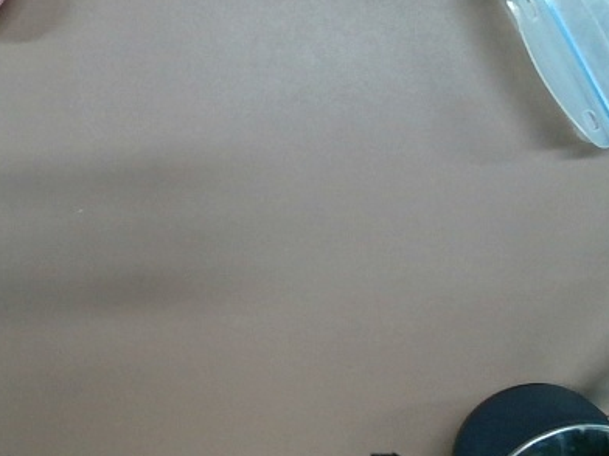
Find the distance between the surface at (261, 45) and the camera.
=> approx. 50.8 centimetres
depth of the surface at (10, 182)
=> approx. 50.6 centimetres
What's the range from the camera to the surface at (379, 431)?
=> approx. 60.8 centimetres
In the actual world, the surface at (443, 103) is how far from the surface at (330, 115)?
=> approx. 9.9 centimetres
Now find how far the surface at (379, 431) is from the surface at (10, 182).
=> approx. 42.7 centimetres
Can you tell how far the surface at (443, 103) is from the camera?
=> approx. 53.9 centimetres
how far is it the surface at (160, 117) to the surface at (261, 45)
=> approx. 10.5 centimetres
